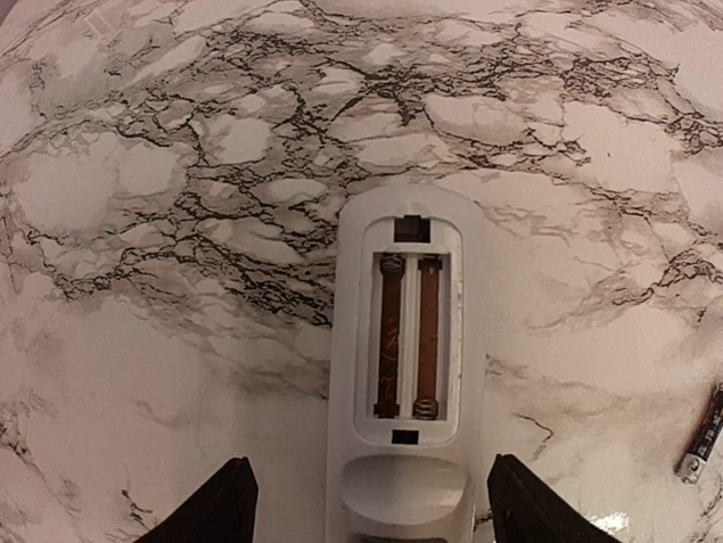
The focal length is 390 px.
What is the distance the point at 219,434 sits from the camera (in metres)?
0.12

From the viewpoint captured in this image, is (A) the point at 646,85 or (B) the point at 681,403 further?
(A) the point at 646,85

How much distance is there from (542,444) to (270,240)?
11.5cm

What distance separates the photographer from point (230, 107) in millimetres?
144

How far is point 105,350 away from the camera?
125 millimetres

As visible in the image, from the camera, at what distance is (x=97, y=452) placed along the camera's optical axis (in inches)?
4.57

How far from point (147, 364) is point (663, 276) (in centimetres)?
19.8

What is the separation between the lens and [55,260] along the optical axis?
0.14m

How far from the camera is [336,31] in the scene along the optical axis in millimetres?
150

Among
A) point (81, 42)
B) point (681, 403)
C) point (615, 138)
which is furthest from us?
point (81, 42)

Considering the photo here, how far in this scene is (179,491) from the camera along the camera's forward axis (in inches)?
4.41

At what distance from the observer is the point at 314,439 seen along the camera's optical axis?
0.11 meters

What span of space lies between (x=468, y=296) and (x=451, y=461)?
0.05 meters

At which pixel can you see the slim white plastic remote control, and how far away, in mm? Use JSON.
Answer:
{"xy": [405, 376], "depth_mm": 100}

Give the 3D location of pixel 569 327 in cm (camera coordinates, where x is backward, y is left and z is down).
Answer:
(-11.7, -7.1, 1.9)

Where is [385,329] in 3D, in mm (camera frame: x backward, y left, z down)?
(-104, -7, 16)

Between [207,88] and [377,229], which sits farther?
[207,88]

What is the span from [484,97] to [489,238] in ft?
0.20
